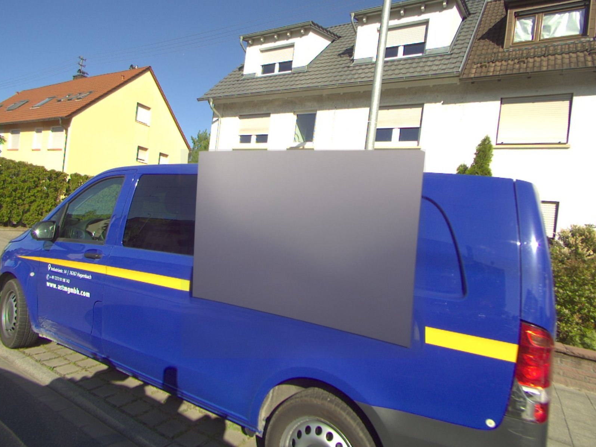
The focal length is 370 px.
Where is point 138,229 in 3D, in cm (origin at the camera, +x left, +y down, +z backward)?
(126, 5, -282)

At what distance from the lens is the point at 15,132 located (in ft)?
80.8

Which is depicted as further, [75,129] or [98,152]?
[98,152]

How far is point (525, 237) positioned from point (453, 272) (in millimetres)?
325

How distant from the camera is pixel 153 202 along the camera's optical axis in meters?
2.76

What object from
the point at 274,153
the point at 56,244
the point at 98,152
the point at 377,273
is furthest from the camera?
the point at 98,152

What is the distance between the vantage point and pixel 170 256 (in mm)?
2478

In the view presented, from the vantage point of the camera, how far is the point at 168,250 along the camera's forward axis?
97.7 inches

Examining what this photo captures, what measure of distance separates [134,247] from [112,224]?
0.41 m

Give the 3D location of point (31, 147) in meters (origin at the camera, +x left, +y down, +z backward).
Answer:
(17.26, -4.73, -23.14)

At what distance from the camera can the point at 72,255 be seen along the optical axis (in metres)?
3.02

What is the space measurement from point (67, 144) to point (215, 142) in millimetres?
11242

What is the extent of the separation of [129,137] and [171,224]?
79.6 feet

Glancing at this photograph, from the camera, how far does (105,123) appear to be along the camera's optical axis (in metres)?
22.3

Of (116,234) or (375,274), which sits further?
(116,234)

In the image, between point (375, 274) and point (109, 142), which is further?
point (109, 142)

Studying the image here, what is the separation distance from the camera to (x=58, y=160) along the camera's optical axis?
21296 mm

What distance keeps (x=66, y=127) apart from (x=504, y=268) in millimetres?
24916

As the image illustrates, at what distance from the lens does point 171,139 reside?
26.7m

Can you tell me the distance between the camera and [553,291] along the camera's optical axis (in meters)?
1.55

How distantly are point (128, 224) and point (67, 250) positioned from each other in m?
0.73

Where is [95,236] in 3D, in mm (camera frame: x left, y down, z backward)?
(1799, 111, -3186)

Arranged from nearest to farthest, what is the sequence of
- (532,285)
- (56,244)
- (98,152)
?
(532,285)
(56,244)
(98,152)
